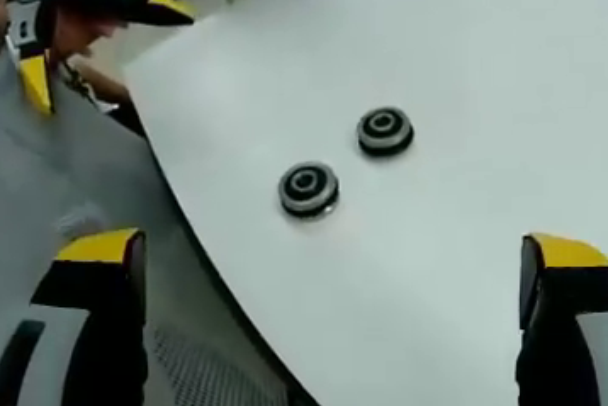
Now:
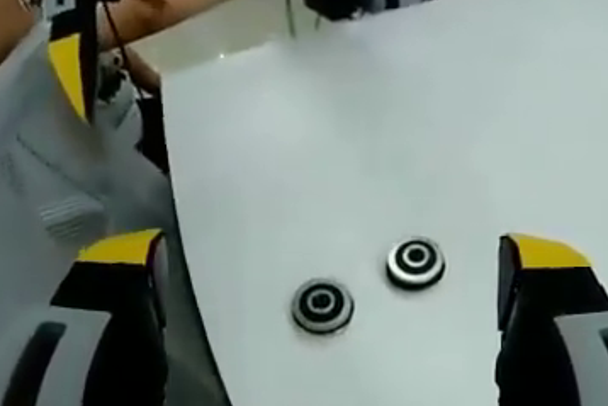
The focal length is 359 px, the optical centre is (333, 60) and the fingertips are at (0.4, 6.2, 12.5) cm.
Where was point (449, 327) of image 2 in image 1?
[430, 193]
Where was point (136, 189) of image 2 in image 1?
[112, 155]
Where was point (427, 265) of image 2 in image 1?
[394, 128]
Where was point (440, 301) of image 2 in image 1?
[416, 165]
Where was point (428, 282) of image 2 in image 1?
[400, 145]
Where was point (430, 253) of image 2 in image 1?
[395, 118]
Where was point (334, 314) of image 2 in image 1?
[319, 190]
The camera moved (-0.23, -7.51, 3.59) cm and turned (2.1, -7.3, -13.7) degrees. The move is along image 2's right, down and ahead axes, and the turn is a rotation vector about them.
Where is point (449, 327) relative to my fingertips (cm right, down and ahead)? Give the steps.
Same point in image 1: (430, 193)
Lens distortion: too large to triangulate
Depth ≈ 19.0 cm
Right of the camera ≈ 8.0 cm
Down from the camera ≈ 18.5 cm
Offset = (right, down, depth) - fingertips = (8.0, 18.5, 19.0) - (0.4, 6.2, 12.5) = (7.6, 12.3, 6.5) cm
If I closed now, would that point be between the fingertips? no
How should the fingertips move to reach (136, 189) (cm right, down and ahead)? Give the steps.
Same point in image 1: (112, 155)
Lens distortion: too large to triangulate
Depth ≈ 29.6 cm
Right of the camera ≈ -19.2 cm
Down from the camera ≈ 12.5 cm
Offset = (right, down, depth) - fingertips = (-19.2, 12.5, 29.6) - (0.4, 6.2, 12.5) = (-19.6, 6.3, 17.1) cm
If I closed now, would that point be between the fingertips? no
